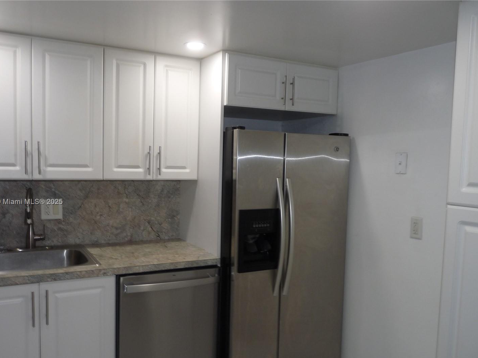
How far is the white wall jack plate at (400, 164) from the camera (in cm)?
237.5
